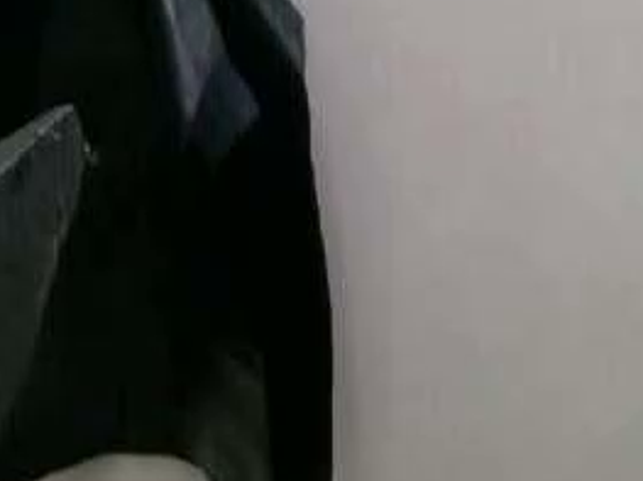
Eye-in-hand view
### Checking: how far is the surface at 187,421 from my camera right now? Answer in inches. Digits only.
22.6

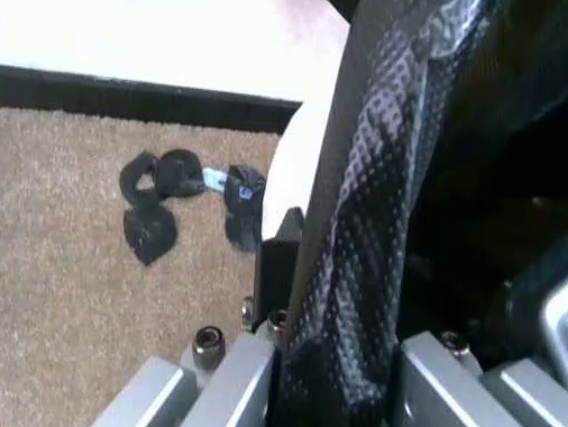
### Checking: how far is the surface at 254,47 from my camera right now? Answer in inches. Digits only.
18.2

